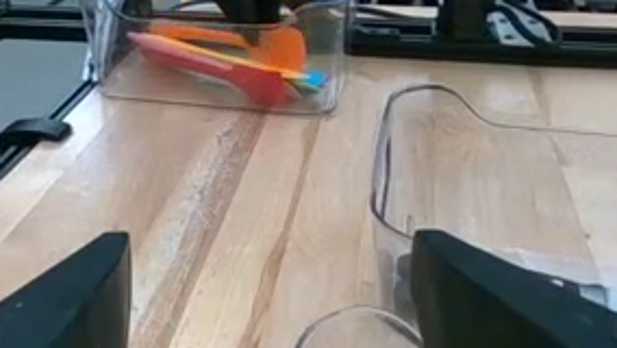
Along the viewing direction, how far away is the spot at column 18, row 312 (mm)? 73
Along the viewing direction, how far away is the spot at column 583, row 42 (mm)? 752
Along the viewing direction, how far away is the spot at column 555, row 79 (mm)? 714
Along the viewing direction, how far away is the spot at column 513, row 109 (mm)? 654
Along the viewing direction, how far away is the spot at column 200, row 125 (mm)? 613
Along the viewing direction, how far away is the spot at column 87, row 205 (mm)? 495
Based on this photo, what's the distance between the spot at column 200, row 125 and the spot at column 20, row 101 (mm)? 2386
